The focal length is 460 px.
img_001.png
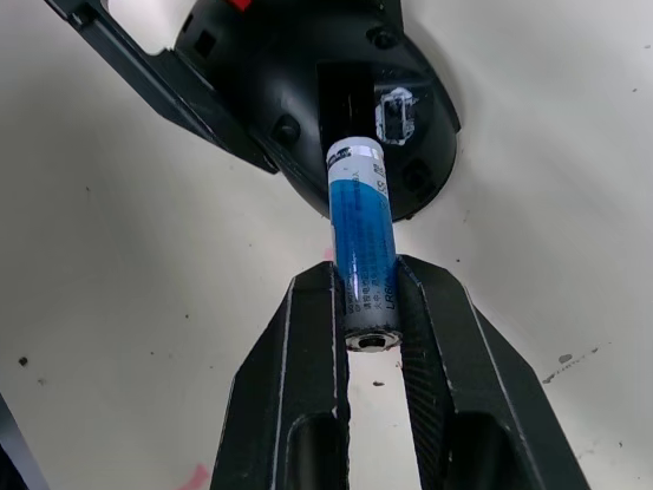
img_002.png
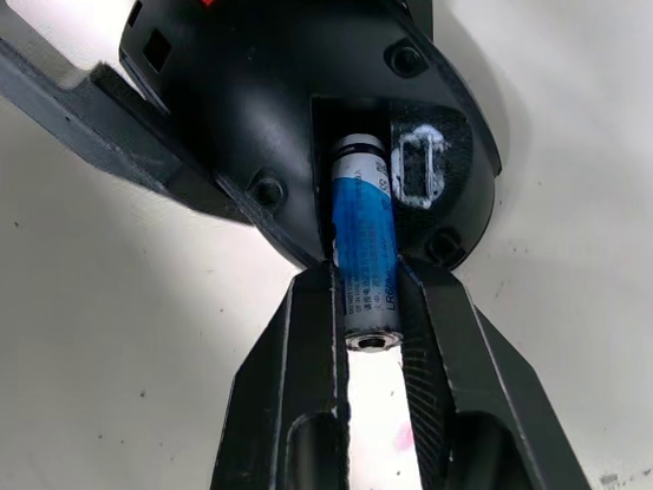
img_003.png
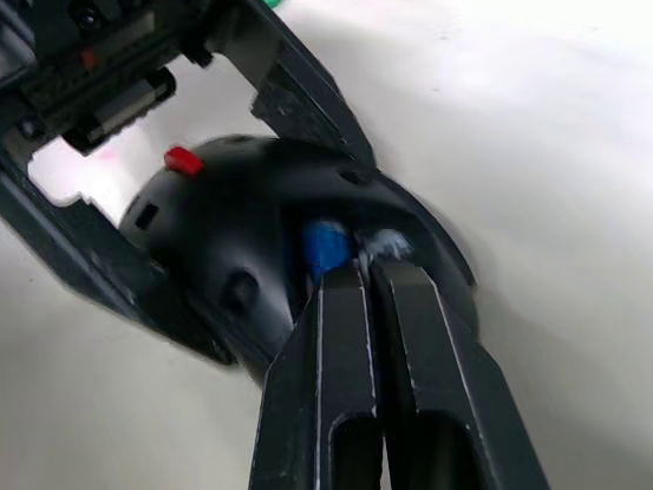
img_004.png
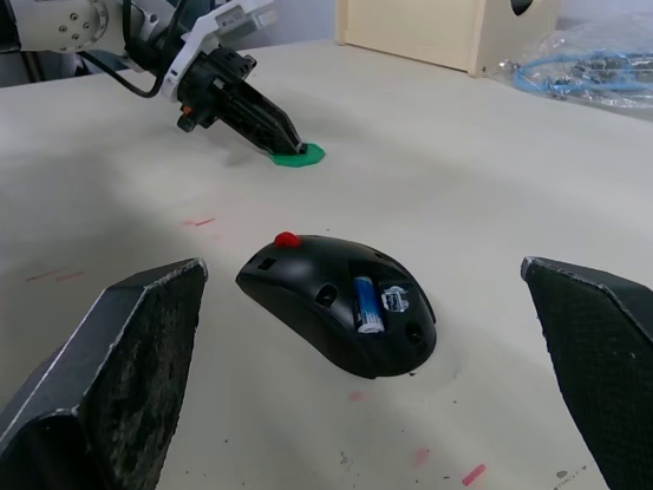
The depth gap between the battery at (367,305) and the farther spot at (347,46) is 0.581 m.
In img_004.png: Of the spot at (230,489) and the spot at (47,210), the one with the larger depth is the spot at (47,210).
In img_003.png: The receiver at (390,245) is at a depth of 0.110 m.
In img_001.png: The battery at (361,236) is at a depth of 0.100 m.
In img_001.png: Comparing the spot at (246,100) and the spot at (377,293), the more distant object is the spot at (246,100).
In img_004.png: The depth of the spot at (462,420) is 0.183 m.
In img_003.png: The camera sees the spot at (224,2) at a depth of 0.133 m.
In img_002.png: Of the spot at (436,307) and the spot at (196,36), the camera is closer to the spot at (436,307).
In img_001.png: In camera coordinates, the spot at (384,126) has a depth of 0.144 m.
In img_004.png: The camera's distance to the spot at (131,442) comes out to 0.065 m.
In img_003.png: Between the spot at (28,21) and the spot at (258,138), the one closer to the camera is the spot at (28,21).
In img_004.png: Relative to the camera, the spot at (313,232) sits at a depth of 0.301 m.
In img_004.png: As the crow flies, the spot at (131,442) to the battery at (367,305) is 0.152 m.
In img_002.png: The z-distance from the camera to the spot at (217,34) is 0.102 m.
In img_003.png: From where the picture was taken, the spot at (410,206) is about 0.120 m away.
